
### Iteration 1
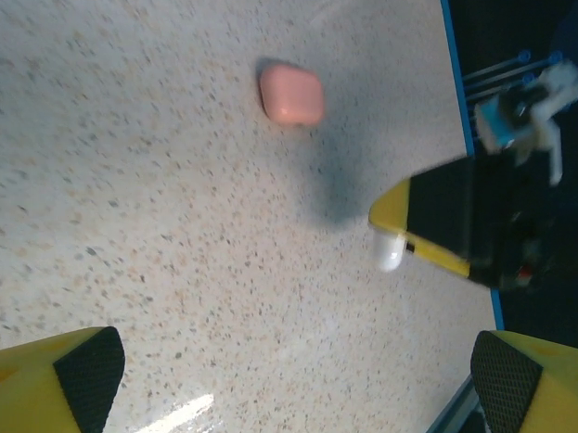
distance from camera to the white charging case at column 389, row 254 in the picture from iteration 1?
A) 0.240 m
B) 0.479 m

A) 0.240 m

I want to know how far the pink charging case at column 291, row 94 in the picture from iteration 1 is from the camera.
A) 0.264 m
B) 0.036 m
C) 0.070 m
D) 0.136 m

A) 0.264 m


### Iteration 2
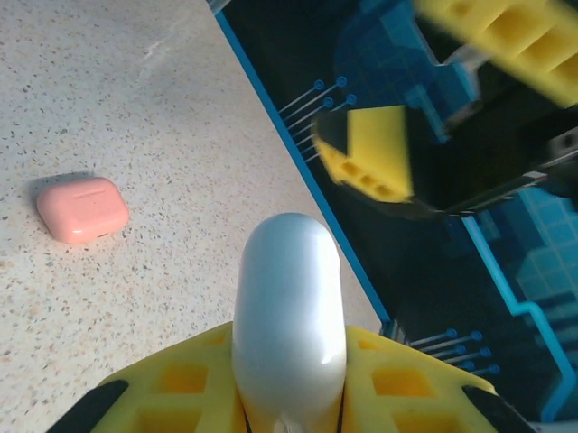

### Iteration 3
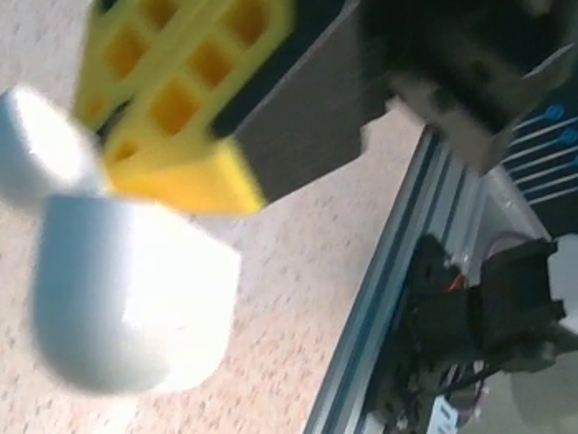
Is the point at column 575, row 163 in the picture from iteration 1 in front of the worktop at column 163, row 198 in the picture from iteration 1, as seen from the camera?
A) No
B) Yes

A) No

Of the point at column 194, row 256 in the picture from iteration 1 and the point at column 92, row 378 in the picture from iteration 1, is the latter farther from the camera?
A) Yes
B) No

B) No


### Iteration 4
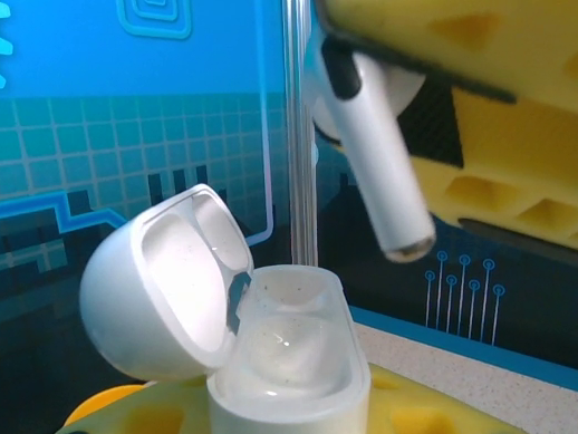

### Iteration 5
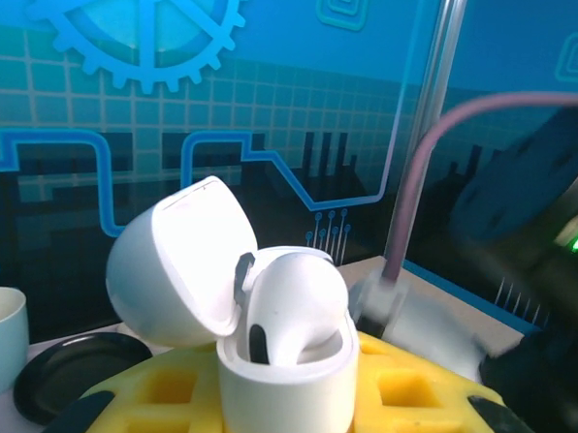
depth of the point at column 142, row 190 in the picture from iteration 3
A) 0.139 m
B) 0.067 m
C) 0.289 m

A) 0.139 m

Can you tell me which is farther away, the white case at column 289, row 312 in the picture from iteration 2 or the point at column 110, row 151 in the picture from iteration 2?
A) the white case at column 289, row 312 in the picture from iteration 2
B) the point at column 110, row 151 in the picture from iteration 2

B) the point at column 110, row 151 in the picture from iteration 2


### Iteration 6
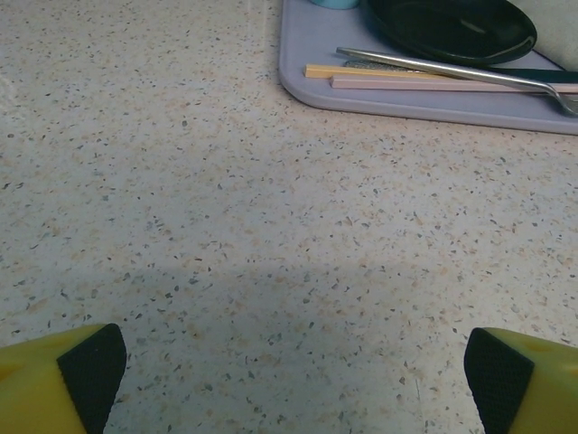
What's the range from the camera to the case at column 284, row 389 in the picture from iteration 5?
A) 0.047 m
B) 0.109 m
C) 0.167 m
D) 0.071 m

A) 0.047 m

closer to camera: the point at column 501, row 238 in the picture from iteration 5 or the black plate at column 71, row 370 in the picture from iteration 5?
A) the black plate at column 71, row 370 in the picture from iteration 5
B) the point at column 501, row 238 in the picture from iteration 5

B) the point at column 501, row 238 in the picture from iteration 5

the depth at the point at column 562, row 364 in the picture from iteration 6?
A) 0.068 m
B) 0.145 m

A) 0.068 m

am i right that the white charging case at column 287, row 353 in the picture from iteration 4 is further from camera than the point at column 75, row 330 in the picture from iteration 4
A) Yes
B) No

B) No

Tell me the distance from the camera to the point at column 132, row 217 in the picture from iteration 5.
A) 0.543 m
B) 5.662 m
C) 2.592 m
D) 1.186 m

A) 0.543 m

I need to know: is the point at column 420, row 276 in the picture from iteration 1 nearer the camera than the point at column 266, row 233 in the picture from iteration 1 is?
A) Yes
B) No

B) No

